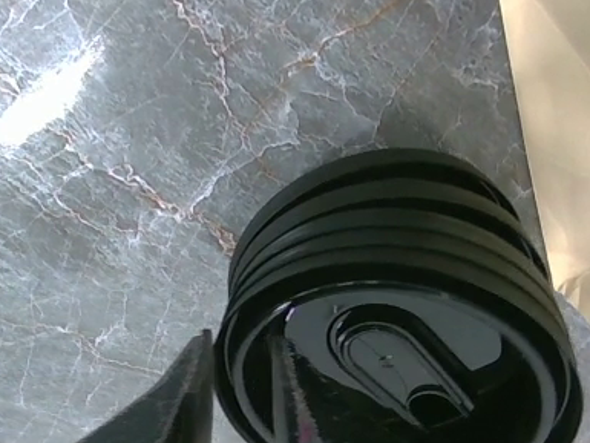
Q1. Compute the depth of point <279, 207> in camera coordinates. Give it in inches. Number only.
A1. 6.3

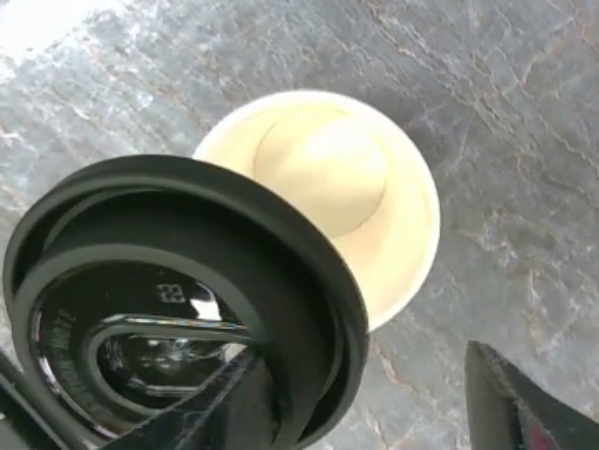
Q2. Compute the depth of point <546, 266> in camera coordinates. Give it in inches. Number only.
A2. 12.5

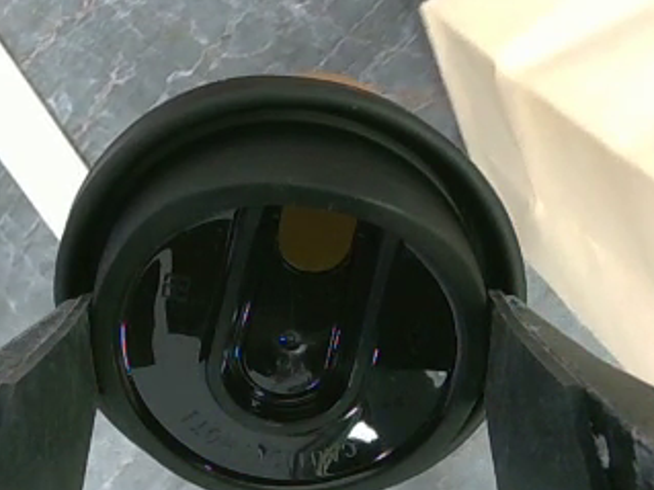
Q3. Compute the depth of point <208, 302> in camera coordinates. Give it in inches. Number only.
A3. 5.5

